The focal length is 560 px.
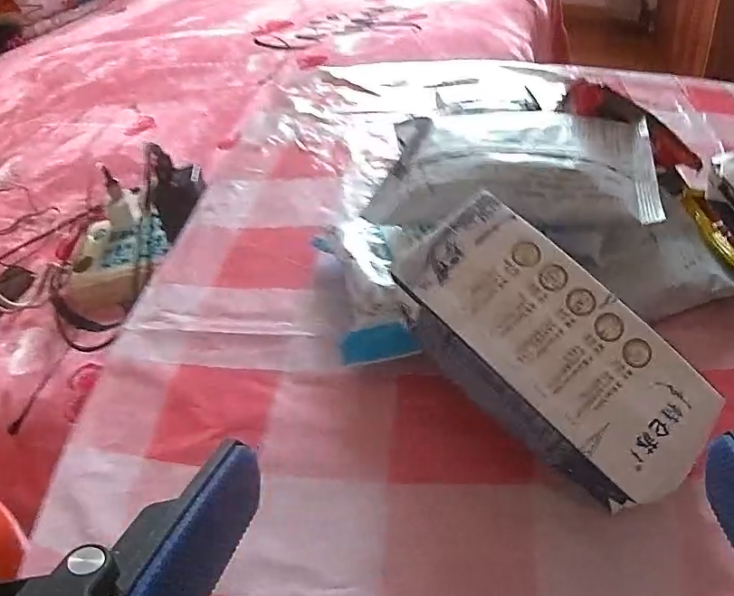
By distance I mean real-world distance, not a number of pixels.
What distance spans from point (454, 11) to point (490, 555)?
97.1cm

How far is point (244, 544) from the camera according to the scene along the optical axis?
20.2 cm

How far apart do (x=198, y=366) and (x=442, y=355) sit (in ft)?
0.42

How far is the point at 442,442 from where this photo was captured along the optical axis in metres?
0.22

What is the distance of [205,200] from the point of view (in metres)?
0.38

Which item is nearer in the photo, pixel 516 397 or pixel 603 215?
pixel 516 397

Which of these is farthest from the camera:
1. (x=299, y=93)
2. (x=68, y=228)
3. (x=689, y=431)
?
(x=68, y=228)

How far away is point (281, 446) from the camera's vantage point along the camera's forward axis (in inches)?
9.20

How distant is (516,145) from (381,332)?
0.12 metres

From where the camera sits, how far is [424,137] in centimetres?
29.7

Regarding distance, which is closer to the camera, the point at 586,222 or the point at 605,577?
the point at 605,577

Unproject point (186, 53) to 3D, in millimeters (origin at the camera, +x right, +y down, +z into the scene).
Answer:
(-357, -448, 940)

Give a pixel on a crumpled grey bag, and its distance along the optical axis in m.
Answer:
(535,164), 0.250 m

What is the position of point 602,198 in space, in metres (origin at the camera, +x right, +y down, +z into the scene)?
(0.106, -0.046, 0.233)

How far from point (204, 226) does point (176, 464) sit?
176 millimetres

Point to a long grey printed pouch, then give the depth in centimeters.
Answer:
[561,346], 19.0 centimeters

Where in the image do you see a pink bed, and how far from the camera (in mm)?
[199, 55], 919 mm

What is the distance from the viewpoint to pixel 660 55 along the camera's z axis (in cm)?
188.0

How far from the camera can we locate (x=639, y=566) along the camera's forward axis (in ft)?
0.55

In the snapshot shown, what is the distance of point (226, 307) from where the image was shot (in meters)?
0.30
